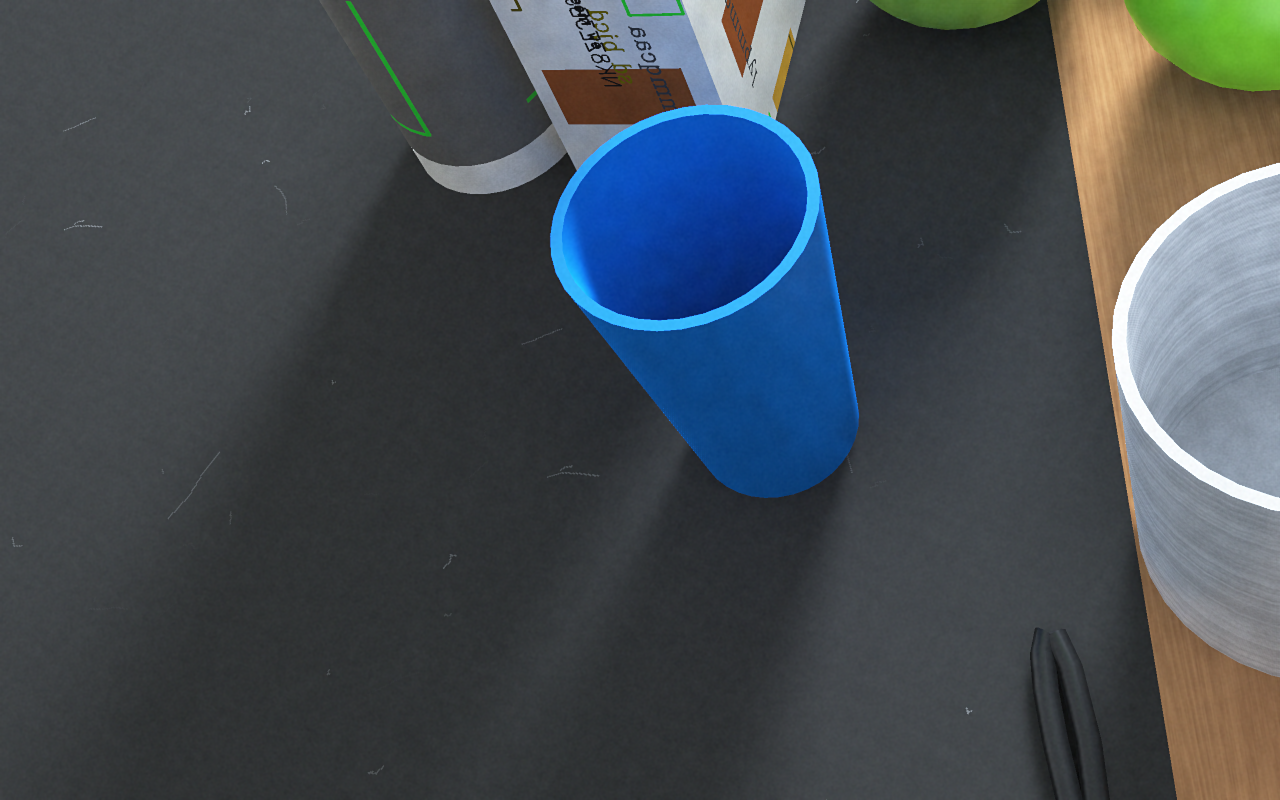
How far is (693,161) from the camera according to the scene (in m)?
0.45

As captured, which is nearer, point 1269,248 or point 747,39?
point 1269,248

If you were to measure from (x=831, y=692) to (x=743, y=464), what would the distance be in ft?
0.21

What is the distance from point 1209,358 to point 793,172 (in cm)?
11.8

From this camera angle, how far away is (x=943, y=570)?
1.537ft

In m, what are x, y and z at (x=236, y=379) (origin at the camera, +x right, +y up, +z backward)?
(-0.131, 0.007, -0.577)

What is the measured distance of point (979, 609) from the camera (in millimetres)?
460

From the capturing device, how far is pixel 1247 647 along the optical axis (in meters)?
0.42

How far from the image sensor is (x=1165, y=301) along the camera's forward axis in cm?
41.7

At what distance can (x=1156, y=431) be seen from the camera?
37.5 centimetres

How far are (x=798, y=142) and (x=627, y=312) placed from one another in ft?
0.23

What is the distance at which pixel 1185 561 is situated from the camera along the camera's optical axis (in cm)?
40.8

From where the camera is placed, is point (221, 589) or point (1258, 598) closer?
point (1258, 598)

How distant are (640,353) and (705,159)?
0.06 meters

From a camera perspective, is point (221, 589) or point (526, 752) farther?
point (221, 589)

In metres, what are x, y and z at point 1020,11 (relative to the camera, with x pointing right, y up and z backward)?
(0.116, 0.118, -0.540)

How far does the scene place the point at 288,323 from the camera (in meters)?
0.58
